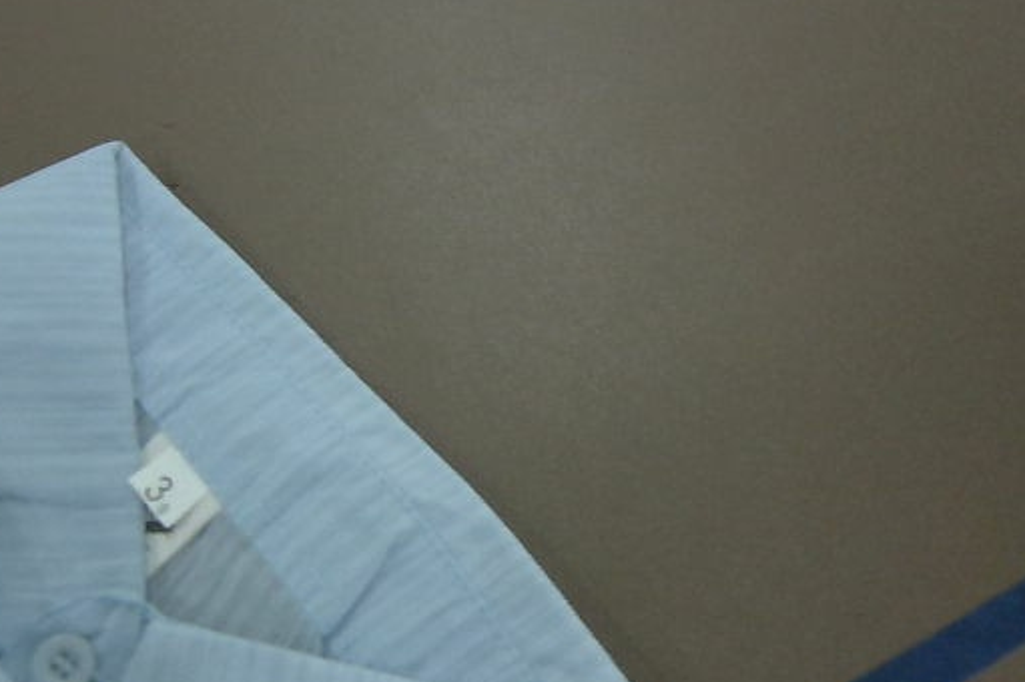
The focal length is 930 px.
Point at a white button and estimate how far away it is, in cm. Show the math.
Pixel: (63, 656)
Endpoints: (33, 666), (95, 666)
Apparent size = 95 - 33 = 62 px
Real size ≈ 1.3 cm
Depth = focal length × real size / apparent size = 930 × 1.3 / 62 = 19.5 cm
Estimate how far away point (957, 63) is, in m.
0.259
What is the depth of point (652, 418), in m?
0.210
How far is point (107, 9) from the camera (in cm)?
28.4
